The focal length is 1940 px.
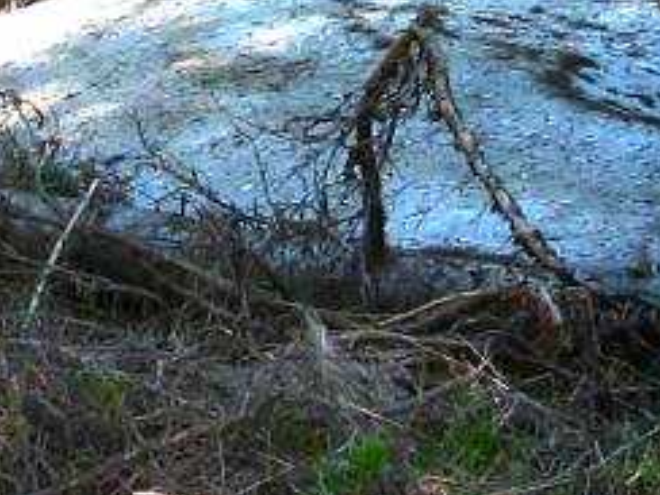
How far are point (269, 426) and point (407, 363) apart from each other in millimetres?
559

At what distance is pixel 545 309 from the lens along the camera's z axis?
498cm

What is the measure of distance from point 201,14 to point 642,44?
179 cm

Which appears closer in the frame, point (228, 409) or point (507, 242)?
point (228, 409)

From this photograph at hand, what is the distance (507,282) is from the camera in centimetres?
530

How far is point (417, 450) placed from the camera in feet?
14.6

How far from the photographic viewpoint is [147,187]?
20.7ft

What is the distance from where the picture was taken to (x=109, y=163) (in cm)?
655

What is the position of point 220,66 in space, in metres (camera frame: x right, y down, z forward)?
(-0.41, -0.68, 7.28)

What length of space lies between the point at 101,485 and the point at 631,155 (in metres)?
2.74

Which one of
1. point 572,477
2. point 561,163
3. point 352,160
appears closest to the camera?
point 572,477

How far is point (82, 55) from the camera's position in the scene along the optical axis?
25.6 ft

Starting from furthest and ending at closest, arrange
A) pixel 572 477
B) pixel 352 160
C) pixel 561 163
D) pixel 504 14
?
pixel 504 14 > pixel 561 163 > pixel 352 160 > pixel 572 477

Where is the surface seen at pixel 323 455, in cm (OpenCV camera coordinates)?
(-1, 47, 439)

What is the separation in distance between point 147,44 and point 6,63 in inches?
25.6

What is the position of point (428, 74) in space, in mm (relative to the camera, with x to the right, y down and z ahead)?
(269, -472, 5274)

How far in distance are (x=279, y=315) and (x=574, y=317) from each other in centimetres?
80

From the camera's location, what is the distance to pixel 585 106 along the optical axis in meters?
6.78

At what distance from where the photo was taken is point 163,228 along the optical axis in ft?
18.5

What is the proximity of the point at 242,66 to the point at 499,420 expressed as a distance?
116 inches

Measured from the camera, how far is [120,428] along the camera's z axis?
4453 millimetres

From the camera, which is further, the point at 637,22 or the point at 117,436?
the point at 637,22

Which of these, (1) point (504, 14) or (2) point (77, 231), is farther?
(1) point (504, 14)
